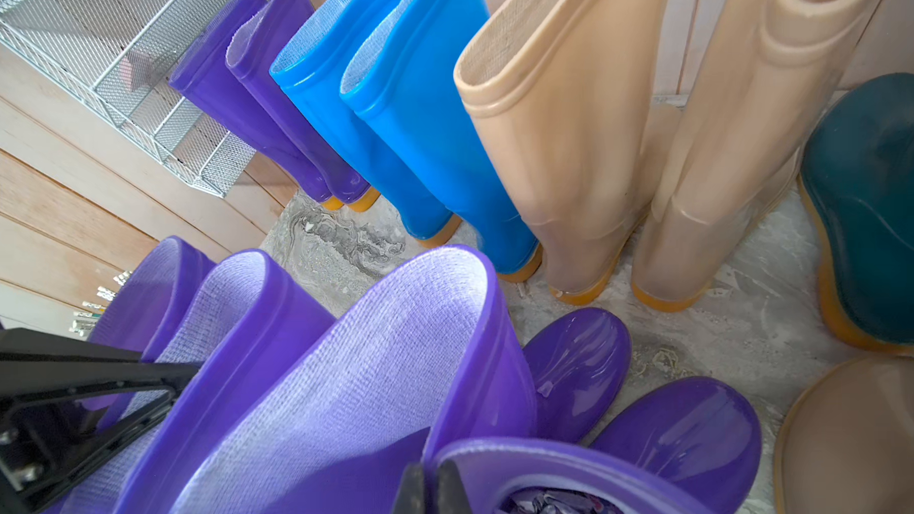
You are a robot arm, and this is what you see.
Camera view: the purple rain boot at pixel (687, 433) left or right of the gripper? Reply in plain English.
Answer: Right.
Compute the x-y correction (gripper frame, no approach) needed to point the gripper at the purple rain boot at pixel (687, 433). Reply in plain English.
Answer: Move the gripper 18.4 centimeters to the right and 11.0 centimeters down.
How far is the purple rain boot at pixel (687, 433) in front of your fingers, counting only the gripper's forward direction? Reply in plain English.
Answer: 11.6 centimeters or so.
